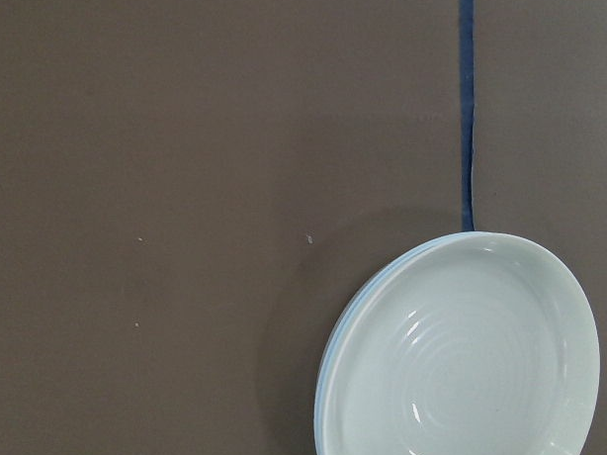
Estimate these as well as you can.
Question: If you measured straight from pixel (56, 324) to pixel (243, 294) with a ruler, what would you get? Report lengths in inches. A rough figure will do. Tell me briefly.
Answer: Looks like 3in.

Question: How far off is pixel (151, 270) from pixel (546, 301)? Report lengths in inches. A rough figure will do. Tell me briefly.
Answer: That's roughly 9in.

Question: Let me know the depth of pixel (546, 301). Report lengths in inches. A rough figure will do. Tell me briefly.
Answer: The camera is 11in from pixel (546, 301).

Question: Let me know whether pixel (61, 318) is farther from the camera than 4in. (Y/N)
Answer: Y.

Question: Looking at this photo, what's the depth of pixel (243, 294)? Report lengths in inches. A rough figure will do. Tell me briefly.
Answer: About 9in from the camera.

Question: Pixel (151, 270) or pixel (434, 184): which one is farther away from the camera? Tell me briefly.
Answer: That would be pixel (434, 184).

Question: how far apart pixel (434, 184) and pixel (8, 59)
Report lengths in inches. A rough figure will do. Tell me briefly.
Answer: It comes to 8in.

